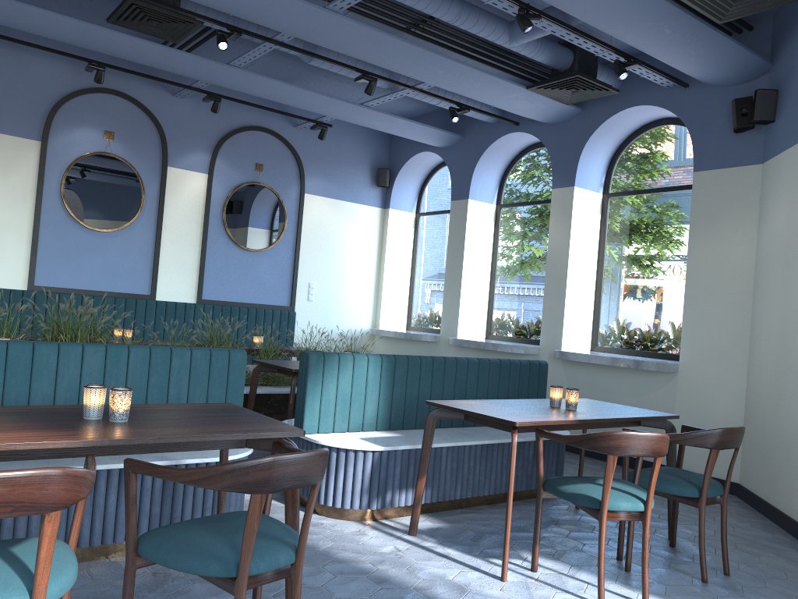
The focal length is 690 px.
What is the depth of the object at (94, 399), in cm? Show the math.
Edges: (95, 384), (93, 419)
Real size ≈ 12.9 cm
Size in the image = sqrt((95 - 93)^2 + (419 - 384)^2) = 35 px
Distance = focal length * real size / size in the image = 690 * 12.9 / 35 = 254.3 cm
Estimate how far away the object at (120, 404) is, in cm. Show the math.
Edges: (121, 386), (118, 422)
Real size ≈ 12.8 cm
Size in the image = sqrt((121 - 118)^2 + (422 - 386)^2) = 36 px
Distance = focal length * real size / size in the image = 690 * 12.8 / 36 = 245.3 cm
